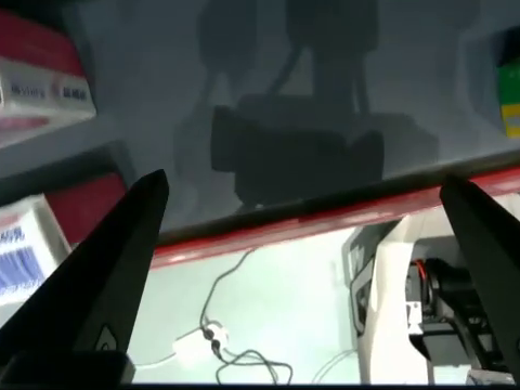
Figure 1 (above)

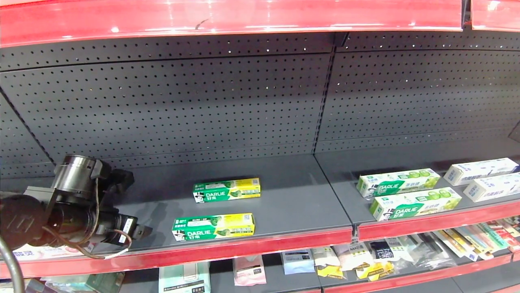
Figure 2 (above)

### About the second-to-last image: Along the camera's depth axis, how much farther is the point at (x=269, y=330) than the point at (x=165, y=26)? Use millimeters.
943 mm.

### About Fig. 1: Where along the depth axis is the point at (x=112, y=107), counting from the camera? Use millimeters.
191 mm.

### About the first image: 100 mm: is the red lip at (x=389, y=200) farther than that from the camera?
Yes.

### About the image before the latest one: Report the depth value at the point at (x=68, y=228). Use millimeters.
171 mm.

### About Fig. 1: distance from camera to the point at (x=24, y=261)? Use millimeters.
155 mm.

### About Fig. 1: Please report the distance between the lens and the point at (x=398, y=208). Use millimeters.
178 mm.

